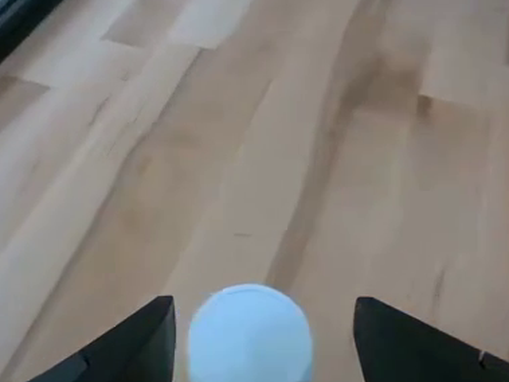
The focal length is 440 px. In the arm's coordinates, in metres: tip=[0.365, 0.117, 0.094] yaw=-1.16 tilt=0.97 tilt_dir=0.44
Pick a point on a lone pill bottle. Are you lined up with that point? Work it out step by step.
Lone pill bottle: at (250, 357)
Going straight down, the gripper lands at: (265, 344)
Gap right in the image ≈ -0.005 m
Gap up in the image ≈ -0.003 m
Image right, in the arm's axes = (cos(yaw), sin(yaw)) = (cos(-1.16), sin(-1.16)) = (0.399, -0.917)
Image up, in the arm's axes = (-sin(yaw), cos(yaw)) = (0.917, 0.399)
Move = gap right × image right + gap up × image up = -0.005 × (0.399, -0.917) + (-0.003) × (0.917, 0.399) = (-0.005, 0.003) m
Target = tip + move = (0.365, 0.117) + (-0.005, 0.003) = (0.360, 0.120) m
Length of the move = √((-0.005)² + 0.003²) = 0.006 m
Lined up (within 0.02 m)? 0.006 < 0.02, so yes
